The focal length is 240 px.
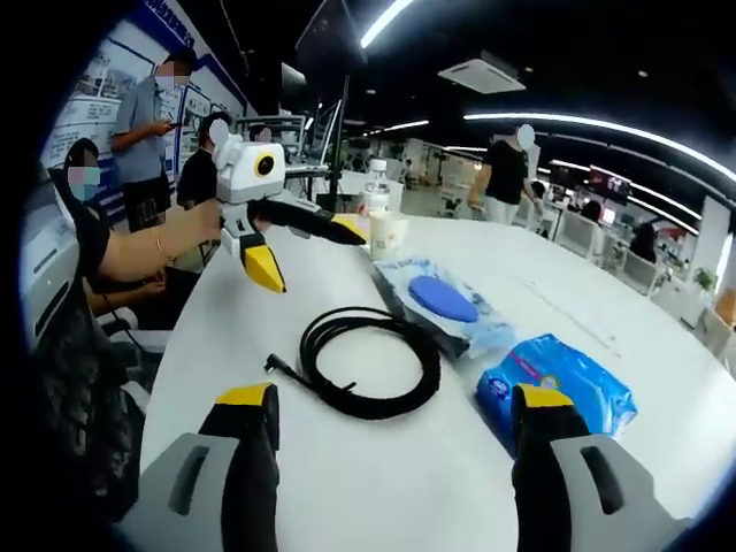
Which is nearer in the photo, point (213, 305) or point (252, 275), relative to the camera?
point (252, 275)

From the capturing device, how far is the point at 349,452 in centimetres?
13.7

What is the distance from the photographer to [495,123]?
4412mm

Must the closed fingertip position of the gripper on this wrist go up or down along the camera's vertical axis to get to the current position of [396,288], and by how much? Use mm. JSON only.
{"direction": "up", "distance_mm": 44}

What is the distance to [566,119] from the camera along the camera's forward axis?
2715 mm

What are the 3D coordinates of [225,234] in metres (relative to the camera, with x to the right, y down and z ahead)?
(-0.159, -0.044, 0.195)

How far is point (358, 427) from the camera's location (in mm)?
158

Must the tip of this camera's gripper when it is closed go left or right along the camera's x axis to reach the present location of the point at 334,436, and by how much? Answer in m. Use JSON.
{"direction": "left", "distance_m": 0.052}

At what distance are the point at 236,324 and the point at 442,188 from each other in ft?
18.174

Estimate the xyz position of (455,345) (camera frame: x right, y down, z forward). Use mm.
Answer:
(65, 65, 230)

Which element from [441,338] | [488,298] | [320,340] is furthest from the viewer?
[488,298]

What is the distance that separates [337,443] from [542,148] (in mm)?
6036

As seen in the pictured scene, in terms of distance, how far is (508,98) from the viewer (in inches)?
121.54

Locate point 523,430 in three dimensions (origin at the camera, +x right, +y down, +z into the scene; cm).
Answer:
(4.9, 5.5, 6.7)

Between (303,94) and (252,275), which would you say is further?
(303,94)

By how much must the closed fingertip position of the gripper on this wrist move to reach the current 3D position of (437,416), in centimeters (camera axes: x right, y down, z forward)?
(2.7, 5.6, 4.6)

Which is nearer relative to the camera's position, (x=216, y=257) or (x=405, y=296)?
(x=405, y=296)

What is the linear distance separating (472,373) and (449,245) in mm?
418

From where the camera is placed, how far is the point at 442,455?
0.460 feet

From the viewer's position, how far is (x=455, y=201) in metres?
4.465

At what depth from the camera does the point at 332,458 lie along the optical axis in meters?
0.131

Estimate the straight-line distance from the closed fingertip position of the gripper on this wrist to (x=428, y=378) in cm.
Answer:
8.2

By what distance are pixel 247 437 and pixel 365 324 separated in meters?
0.206

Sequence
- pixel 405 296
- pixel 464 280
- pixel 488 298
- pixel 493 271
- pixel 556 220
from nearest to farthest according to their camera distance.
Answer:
1. pixel 405 296
2. pixel 488 298
3. pixel 464 280
4. pixel 493 271
5. pixel 556 220

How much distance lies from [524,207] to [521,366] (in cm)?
324.5

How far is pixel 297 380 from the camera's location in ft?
0.592

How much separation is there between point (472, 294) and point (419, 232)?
349 millimetres
